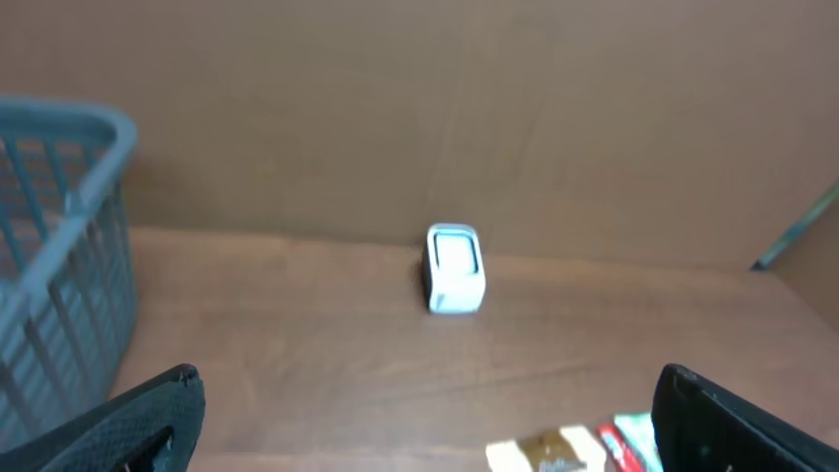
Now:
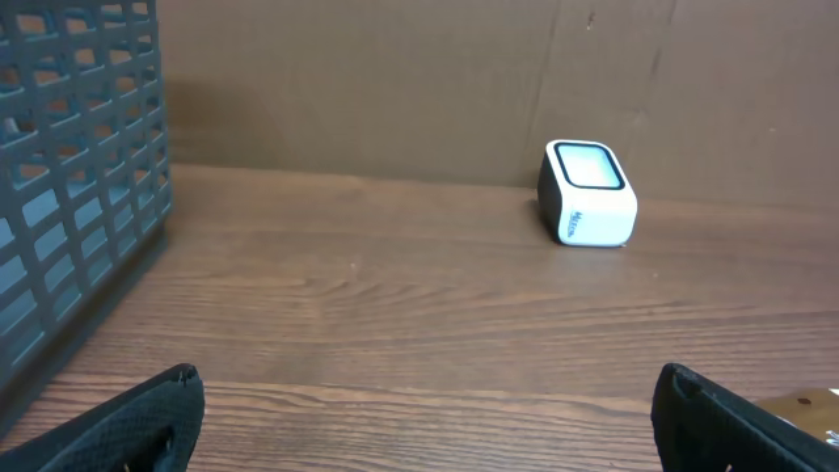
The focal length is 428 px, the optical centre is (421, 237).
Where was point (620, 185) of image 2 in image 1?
[475, 269]
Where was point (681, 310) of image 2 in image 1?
[497, 371]
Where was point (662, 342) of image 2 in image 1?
[477, 400]
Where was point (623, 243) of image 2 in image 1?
[475, 311]
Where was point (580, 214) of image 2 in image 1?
[444, 295]
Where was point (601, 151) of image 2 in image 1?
[467, 238]
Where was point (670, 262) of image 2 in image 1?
[504, 326]
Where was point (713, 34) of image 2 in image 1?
[556, 155]
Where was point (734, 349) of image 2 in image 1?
[520, 402]
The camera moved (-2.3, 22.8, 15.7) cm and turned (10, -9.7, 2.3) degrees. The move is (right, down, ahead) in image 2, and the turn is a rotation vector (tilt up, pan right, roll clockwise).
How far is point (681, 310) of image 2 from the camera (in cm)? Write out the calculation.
Match in image 1: (497, 371)
Lens distortion: small
With the camera's turn undone = (497, 371) rotated by (-10, 9.7, -2.3) degrees = (592, 463)
Shift in y = 463 - 310 = 153 px
Pixels from centre = 463 - 237 = 226 px
Depth = (focal length × move down - pixels from centre × move ahead) / shift = (428 × 22.8 - 226 × 15.7) / 153 = (9758.4 - 3548.2) / 153 = 6210.2 / 153 = 40.6 cm
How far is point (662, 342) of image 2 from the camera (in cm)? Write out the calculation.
Match in image 1: (477, 400)
Lens distortion: small
With the camera's turn undone = (477, 400) rotated by (-10, 9.7, -2.3) degrees = (571, 498)
Shift in y = 498 - 342 = 156 px
Pixels from centre = 498 - 237 = 261 px
Depth = (focal length × move down - pixels from centre × move ahead) / shift = (428 × 22.8 - 261 × 15.7) / 156 = (9758.4 - 4097.7) / 156 = 5660.7 / 156 = 36.3 cm
